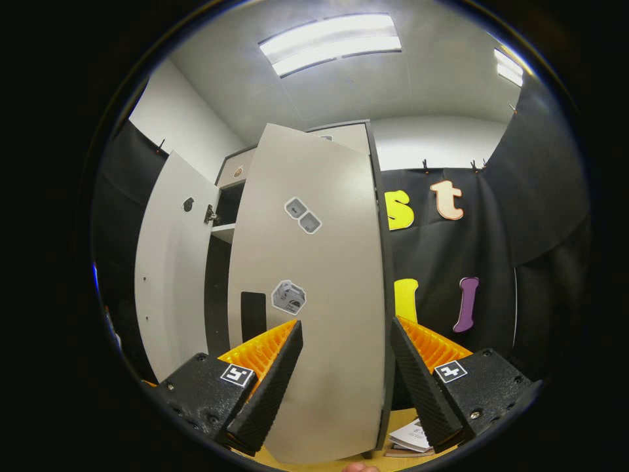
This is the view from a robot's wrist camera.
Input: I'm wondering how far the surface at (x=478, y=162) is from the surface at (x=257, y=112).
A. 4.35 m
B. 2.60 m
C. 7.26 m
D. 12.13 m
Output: B
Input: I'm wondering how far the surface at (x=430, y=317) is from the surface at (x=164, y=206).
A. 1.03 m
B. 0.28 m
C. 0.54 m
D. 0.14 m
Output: A
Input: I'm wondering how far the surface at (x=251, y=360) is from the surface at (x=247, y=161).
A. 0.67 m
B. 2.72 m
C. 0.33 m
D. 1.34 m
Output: A
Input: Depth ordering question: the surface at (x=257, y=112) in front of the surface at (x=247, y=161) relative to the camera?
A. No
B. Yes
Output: A
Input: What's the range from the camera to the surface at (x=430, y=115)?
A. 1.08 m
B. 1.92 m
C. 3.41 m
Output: B
